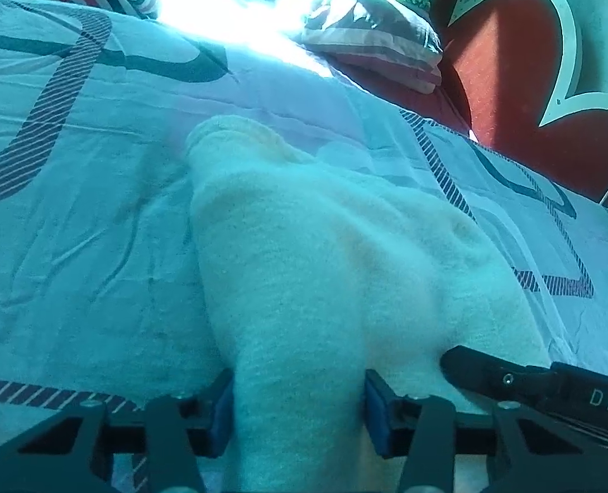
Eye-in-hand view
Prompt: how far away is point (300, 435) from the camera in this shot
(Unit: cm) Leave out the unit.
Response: 12.3

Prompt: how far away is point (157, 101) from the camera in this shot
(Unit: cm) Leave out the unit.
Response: 25.8

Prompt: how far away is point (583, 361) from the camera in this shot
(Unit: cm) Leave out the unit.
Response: 31.5

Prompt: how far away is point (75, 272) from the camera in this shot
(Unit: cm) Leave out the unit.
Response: 16.2

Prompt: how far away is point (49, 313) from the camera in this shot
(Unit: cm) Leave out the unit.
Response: 14.6

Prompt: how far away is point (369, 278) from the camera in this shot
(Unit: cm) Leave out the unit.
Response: 18.2

